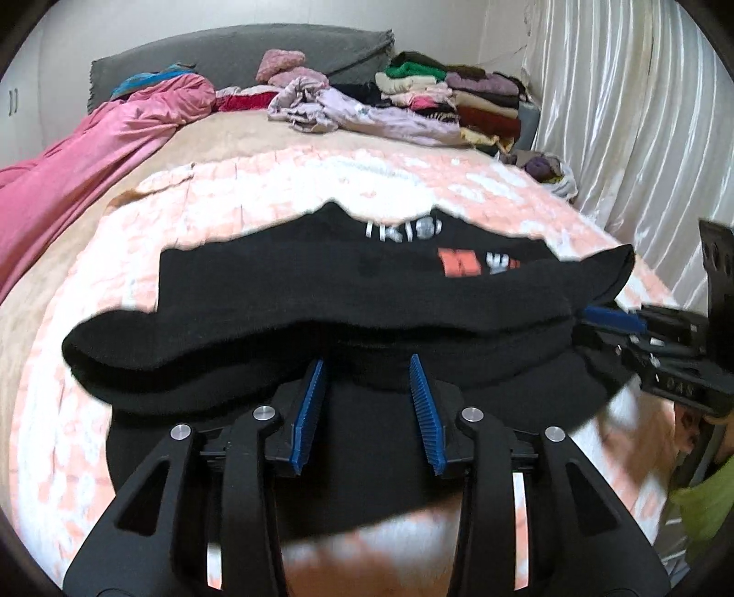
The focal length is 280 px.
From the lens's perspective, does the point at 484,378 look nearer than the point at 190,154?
Yes

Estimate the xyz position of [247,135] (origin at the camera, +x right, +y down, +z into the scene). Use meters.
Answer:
(-0.332, -0.437, 0.648)

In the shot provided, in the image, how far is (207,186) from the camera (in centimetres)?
35.2

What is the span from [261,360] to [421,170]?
50.5 centimetres

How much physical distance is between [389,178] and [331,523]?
0.441 meters

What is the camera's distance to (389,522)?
0.101 m

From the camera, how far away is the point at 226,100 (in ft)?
3.707

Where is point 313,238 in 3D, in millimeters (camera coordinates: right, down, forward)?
(-45, -47, 236)

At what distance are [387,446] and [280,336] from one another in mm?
67

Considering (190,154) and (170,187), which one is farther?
(190,154)

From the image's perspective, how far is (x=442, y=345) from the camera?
138 millimetres

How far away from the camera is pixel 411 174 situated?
462 millimetres

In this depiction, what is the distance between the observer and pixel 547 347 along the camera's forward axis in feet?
0.527

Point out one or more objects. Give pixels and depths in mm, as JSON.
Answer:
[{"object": "pink-and-white quilt", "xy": [257, 192], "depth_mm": 345}]

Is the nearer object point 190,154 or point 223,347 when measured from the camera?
point 223,347

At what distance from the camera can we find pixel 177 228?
0.856 feet

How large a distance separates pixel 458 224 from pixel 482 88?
1739 millimetres

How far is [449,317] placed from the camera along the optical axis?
135 mm
